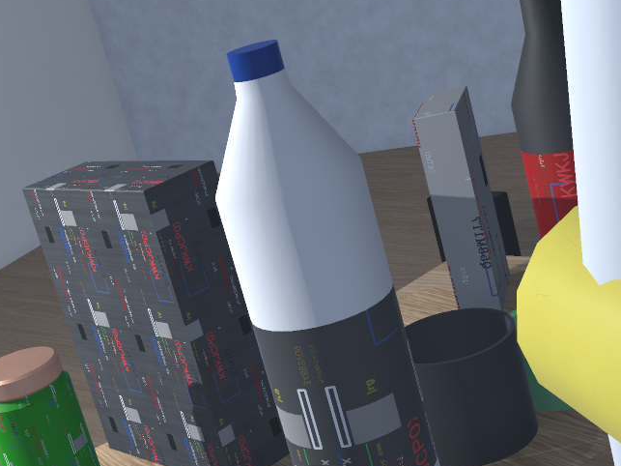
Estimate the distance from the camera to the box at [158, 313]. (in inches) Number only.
33.5

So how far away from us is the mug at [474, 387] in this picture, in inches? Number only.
31.2

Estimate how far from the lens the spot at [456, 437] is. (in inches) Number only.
31.7

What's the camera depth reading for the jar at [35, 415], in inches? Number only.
31.3

